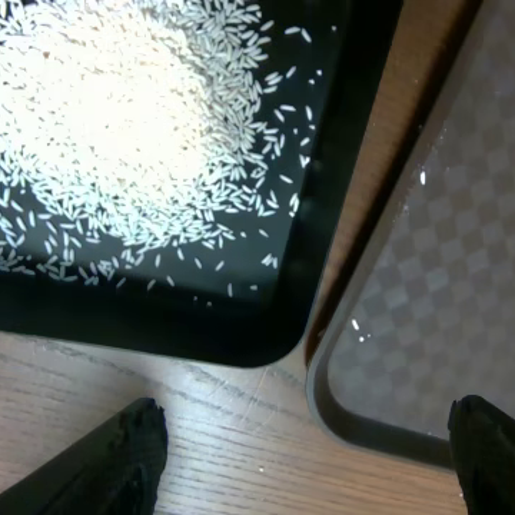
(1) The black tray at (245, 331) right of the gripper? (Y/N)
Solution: N
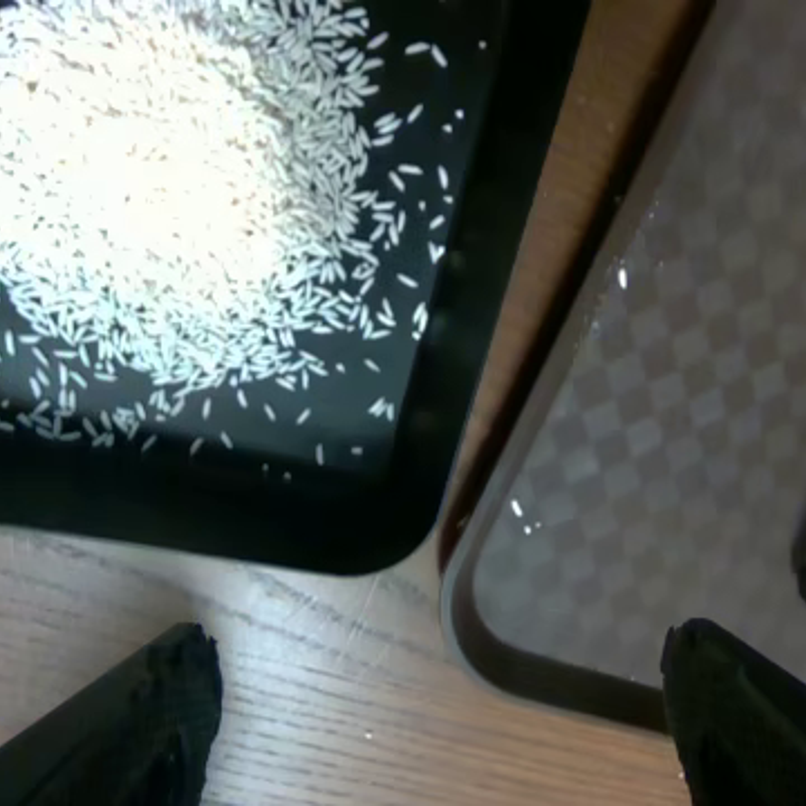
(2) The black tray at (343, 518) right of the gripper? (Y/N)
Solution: N
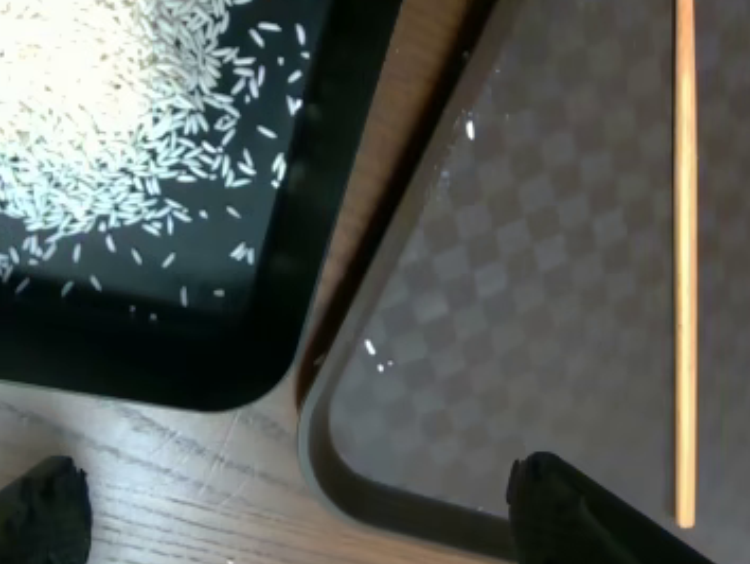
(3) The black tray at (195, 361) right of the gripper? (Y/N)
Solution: N
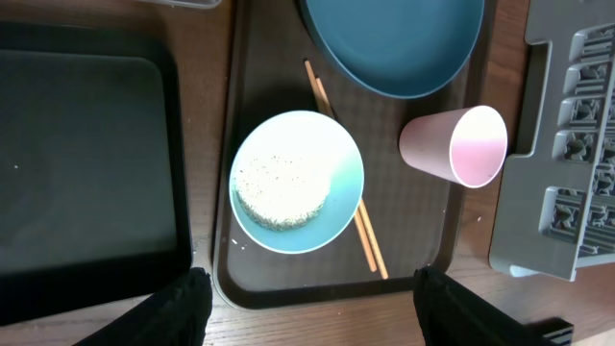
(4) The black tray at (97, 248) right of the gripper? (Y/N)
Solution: N
